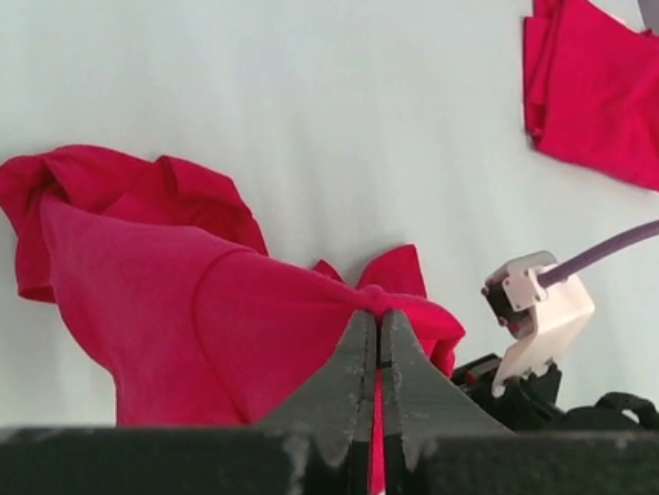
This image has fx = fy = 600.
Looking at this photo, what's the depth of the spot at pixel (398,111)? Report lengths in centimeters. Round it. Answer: About 63 centimeters
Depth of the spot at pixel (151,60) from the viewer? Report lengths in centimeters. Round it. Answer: About 55 centimeters
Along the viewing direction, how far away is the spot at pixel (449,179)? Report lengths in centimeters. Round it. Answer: About 64 centimeters
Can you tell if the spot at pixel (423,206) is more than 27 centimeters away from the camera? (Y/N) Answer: Y
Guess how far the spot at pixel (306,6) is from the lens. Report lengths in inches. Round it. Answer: About 24 inches
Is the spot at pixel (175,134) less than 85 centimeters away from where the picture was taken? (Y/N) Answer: Y
